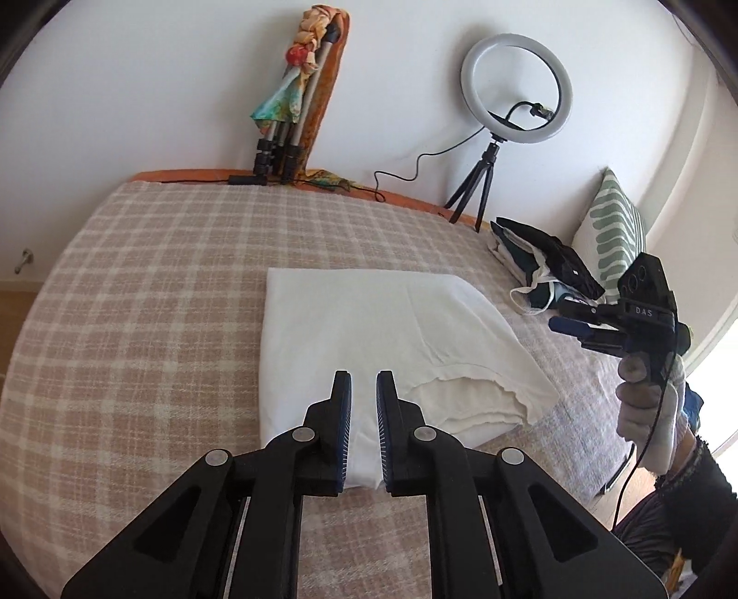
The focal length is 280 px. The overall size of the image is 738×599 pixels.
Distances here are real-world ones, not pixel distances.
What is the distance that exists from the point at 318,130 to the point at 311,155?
77 millimetres

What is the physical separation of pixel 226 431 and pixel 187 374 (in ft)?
0.18

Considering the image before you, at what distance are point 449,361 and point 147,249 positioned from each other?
0.33 meters

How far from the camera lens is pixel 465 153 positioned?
1.794 ft

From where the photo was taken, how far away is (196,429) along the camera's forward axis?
15.2cm

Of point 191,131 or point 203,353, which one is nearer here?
point 203,353

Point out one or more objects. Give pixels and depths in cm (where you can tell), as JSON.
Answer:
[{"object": "white garment", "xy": [369, 323], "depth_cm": 23.8}, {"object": "folded tripod", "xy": [285, 129], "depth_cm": 39.0}, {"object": "ring light", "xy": [516, 90]}, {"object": "plaid bed cover", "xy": [139, 299], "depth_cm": 20.2}, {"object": "green-patterned pillow", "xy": [613, 231]}]

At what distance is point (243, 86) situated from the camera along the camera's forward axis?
34.3cm

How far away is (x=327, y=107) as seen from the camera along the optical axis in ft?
1.37

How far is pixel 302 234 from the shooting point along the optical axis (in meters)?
0.35

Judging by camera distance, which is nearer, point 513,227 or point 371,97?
point 371,97

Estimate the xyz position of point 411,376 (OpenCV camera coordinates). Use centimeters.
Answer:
(3.7, 5.4, 20.9)

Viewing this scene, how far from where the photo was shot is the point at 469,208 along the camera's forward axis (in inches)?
26.37

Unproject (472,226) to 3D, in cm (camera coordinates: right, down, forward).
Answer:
(25.0, -18.0, 59.9)

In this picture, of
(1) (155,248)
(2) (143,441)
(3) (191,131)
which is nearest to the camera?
(2) (143,441)

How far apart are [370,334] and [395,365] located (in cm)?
3.3

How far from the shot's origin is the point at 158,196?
32.1cm

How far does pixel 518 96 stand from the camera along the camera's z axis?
439 mm
